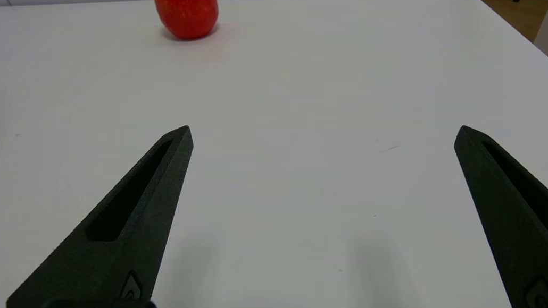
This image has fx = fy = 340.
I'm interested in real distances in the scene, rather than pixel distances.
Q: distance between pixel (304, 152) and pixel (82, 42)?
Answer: 0.383 m
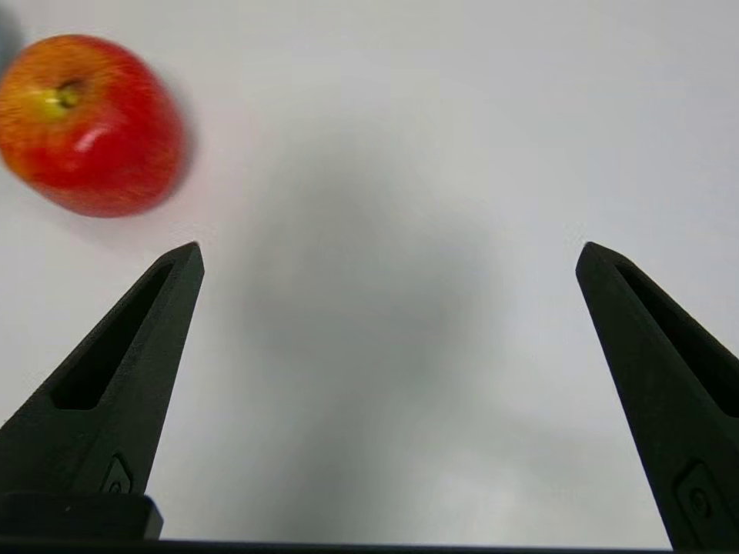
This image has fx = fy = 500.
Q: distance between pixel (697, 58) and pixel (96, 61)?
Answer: 0.346 m
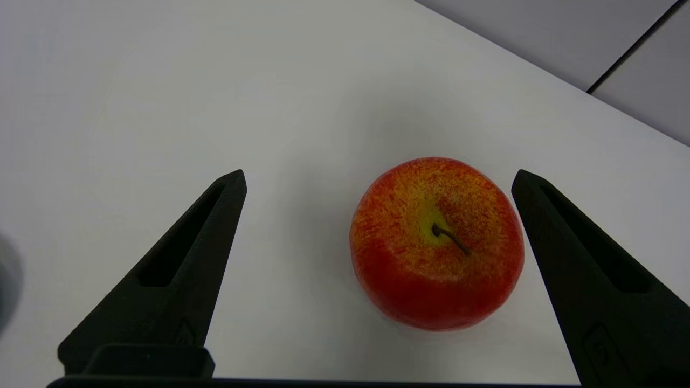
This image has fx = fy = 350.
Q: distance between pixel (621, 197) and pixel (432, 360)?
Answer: 0.180 m
